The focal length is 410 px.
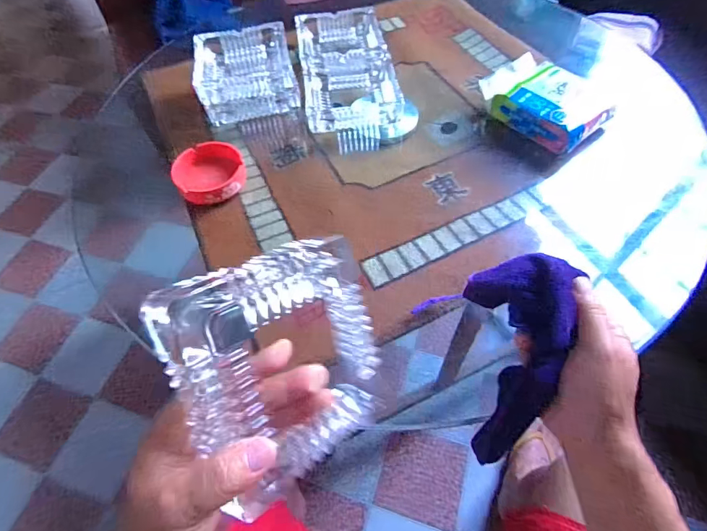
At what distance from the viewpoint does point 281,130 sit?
2.242ft

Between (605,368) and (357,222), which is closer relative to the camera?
(605,368)

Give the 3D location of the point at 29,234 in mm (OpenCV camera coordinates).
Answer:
(-1090, -106, 1380)

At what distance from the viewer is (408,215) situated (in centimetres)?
56.6

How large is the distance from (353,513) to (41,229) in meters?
1.33

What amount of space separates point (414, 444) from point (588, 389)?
2.381ft

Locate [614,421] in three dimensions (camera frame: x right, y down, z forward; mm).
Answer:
(192, 115, 303)

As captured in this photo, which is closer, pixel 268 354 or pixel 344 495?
pixel 268 354

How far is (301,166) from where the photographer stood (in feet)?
2.07

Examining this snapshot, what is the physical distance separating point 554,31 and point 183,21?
1102 mm

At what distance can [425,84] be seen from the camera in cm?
72.3

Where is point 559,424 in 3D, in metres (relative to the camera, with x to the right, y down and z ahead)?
(0.167, 0.129, 0.333)

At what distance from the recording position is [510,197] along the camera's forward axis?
570mm

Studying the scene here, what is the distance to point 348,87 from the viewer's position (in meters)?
0.71

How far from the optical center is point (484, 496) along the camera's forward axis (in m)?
0.88

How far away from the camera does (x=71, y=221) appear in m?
1.44

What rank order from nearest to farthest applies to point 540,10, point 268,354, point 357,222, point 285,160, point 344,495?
point 268,354 → point 357,222 → point 285,160 → point 344,495 → point 540,10

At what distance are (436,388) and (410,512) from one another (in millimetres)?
269

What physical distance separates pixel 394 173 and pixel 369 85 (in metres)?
0.20

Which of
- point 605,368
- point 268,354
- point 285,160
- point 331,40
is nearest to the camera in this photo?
point 268,354

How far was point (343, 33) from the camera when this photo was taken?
2.591 ft

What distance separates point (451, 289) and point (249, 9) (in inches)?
57.15
